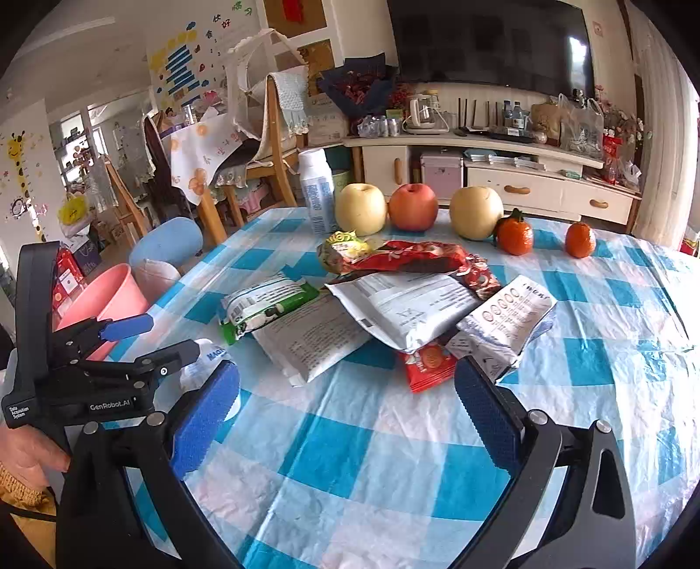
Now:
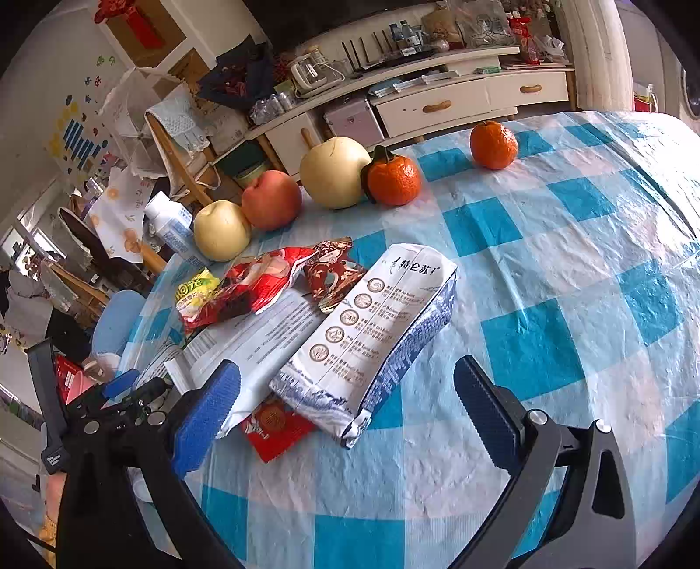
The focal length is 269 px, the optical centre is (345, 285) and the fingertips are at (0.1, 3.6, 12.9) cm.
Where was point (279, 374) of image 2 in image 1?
[465, 319]
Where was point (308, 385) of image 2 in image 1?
[486, 331]
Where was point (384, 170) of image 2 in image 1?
[517, 226]
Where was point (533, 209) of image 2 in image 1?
[595, 289]
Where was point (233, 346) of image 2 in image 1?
[415, 293]
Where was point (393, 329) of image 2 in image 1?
[528, 319]
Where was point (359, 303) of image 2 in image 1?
[507, 298]
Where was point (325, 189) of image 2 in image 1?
[469, 221]
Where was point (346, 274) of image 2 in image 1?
[492, 280]
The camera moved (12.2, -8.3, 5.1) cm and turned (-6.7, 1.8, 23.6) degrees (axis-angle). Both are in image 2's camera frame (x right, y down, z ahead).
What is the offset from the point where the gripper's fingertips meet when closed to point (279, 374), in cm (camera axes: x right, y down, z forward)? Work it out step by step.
Same point in image 1: (465, 319)
Lens distortion: too large to triangulate
Depth by eye ≈ 14.3 cm
Right of the camera ≈ -3.7 cm
Down from the camera ≈ 5.0 cm
From the fingertips = (right, down, depth) - fingertips = (-3.7, 5.0, 14.3) - (0.1, 3.6, 12.9) = (-3.8, 1.4, 1.4) cm
Between the fingers? maybe
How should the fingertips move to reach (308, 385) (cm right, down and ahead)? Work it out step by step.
Same point in image 1: (486, 331)
Lens distortion: too large to triangulate
Depth by eye ≈ 13.5 cm
Right of the camera ≈ -2.0 cm
Down from the camera ≈ 5.3 cm
From the fingertips = (right, down, depth) - fingertips = (-2.0, 5.3, 13.5) - (0.1, 3.6, 12.9) = (-2.1, 1.7, 0.6) cm
Between the fingers? maybe
